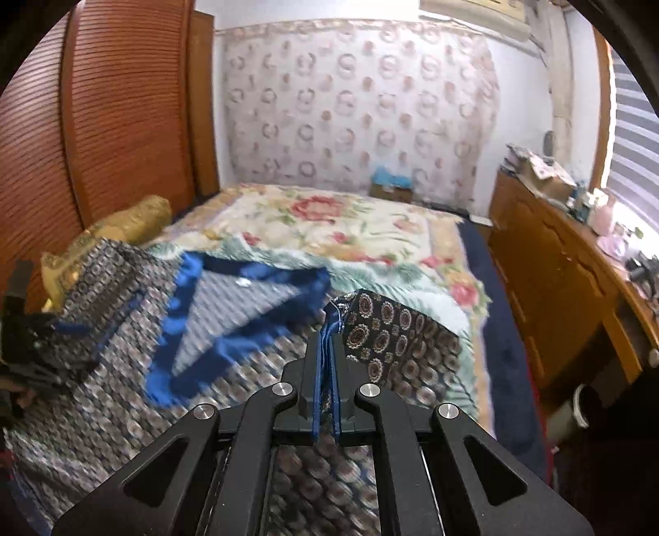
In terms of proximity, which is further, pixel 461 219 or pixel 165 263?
pixel 461 219

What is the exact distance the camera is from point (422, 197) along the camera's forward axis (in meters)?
1.908

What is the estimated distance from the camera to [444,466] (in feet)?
0.155

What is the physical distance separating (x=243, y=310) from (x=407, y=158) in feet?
6.335

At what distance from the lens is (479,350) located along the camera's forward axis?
559 millimetres

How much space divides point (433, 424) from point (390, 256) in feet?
2.906

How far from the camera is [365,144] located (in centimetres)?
182.0

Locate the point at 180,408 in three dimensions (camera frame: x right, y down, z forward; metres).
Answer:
(-0.135, 0.128, 0.187)

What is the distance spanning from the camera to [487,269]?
2.871 feet

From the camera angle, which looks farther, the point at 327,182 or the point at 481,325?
the point at 327,182

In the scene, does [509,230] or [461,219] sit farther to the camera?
[509,230]

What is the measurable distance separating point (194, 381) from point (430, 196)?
2093 mm

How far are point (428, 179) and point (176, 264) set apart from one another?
1.969 m

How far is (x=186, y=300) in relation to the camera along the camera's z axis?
0.308m

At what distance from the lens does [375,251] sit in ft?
3.092

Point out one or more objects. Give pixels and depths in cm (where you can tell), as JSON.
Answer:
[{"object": "wooden headboard", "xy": [82, 144]}, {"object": "wooden dresser", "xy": [568, 288]}, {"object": "blue-trimmed sleeve", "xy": [391, 330]}, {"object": "shirt", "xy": [135, 370], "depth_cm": 21.1}, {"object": "floral bedspread", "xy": [330, 222], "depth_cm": 112.9}]

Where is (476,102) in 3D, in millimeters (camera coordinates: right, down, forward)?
(1171, -1304, 1334)

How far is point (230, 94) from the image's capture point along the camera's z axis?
5.727 ft
